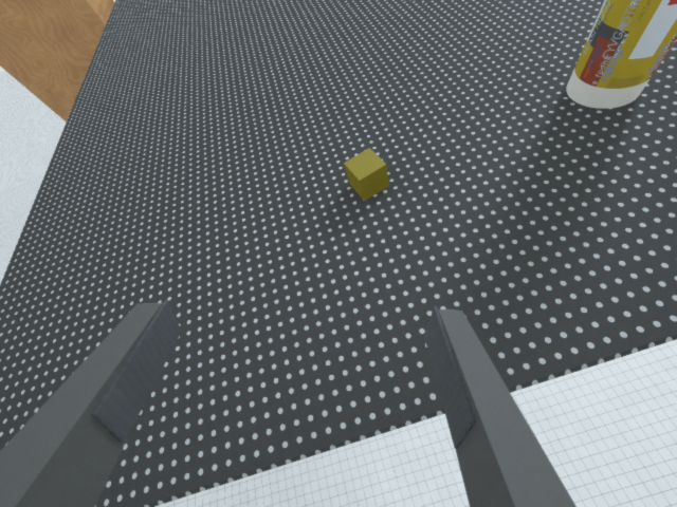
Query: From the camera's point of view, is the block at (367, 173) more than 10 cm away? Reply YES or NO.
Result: YES
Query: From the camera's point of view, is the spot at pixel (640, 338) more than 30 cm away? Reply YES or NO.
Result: NO
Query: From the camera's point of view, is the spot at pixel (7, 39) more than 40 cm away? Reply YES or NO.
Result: YES
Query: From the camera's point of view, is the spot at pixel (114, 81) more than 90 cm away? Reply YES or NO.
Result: NO
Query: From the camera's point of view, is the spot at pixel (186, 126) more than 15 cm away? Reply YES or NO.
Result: YES
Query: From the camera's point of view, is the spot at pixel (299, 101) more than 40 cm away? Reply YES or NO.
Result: NO
